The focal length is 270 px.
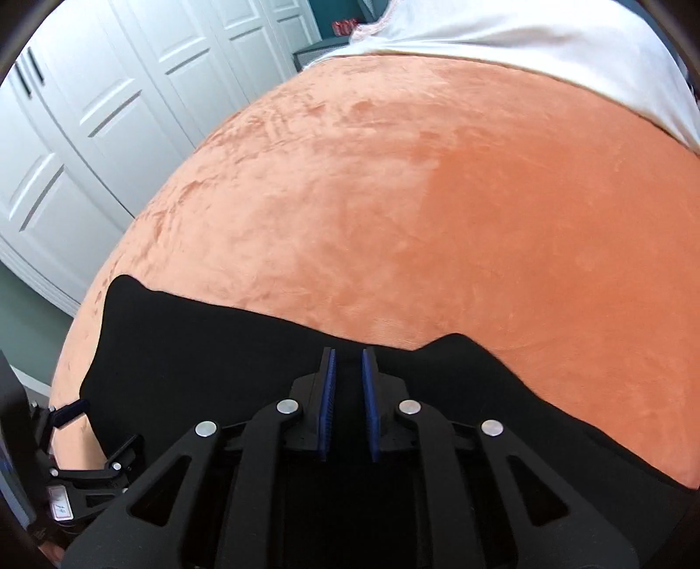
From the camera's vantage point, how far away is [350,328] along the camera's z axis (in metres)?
0.175

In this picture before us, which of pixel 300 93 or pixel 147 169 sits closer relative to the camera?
pixel 300 93

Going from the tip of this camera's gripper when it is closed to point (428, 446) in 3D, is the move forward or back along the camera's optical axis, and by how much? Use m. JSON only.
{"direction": "back", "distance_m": 0.066}

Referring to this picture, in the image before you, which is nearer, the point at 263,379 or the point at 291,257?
the point at 263,379

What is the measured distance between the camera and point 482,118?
0.279 meters

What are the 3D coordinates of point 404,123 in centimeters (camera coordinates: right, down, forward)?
(7.4, -21.1, 30.1)

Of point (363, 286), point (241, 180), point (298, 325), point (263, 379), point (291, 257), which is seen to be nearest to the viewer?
point (263, 379)

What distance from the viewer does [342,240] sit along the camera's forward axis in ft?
0.710

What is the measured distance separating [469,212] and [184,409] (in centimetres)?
25.2

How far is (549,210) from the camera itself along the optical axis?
0.183 m

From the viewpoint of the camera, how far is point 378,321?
173mm

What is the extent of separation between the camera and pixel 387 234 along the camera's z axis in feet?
0.684

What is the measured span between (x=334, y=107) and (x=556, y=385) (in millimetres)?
463

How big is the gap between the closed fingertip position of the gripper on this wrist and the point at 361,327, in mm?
46

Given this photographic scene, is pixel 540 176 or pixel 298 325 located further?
pixel 540 176

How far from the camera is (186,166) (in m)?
0.401

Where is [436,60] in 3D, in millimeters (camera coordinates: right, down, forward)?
(221, -560, 471)

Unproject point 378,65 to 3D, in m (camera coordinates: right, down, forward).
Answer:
(0.074, -0.534, 0.494)

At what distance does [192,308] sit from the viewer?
182 mm

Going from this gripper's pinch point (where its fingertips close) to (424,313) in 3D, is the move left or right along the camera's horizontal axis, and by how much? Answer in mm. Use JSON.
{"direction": "right", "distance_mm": 48}

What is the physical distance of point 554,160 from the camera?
213mm

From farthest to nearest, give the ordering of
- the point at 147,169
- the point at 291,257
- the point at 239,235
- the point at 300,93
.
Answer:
1. the point at 147,169
2. the point at 300,93
3. the point at 239,235
4. the point at 291,257

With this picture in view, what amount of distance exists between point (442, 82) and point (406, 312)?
0.457m

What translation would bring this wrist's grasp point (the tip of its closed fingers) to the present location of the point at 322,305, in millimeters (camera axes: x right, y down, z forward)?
(-19, -23, 60)

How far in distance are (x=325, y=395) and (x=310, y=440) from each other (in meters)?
0.023

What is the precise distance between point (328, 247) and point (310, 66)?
79.1cm

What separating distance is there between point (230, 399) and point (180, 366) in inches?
2.00
